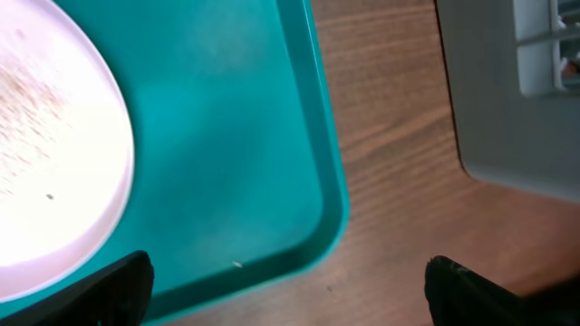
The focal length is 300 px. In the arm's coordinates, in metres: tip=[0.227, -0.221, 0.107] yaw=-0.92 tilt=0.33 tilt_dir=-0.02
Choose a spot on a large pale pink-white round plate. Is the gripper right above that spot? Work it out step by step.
Large pale pink-white round plate: at (65, 126)
Spot straight below the gripper: (256, 180)
Offset right in the picture ≈ -0.109 m
Offset up in the picture ≈ 0.037 m
Picture right, in the arm's axes = (cos(yaw), sin(yaw)) = (cos(-0.92), sin(-0.92)) = (0.606, -0.796)
Picture up, in the arm's axes = (-sin(yaw), cos(yaw)) = (0.796, 0.606)
Move = offset right · picture right + offset up · picture up = -0.109 · (0.606, -0.796) + 0.037 · (0.796, 0.606) = (-0.037, 0.109) m
Goal = tip + move = (0.227, -0.221) + (-0.037, 0.109) = (0.190, -0.112) m
Length of the move = √((-0.037)² + 0.109²) = 0.115 m
Lined up (within 0.02 m)? 0.115 ≥ 0.02, so no
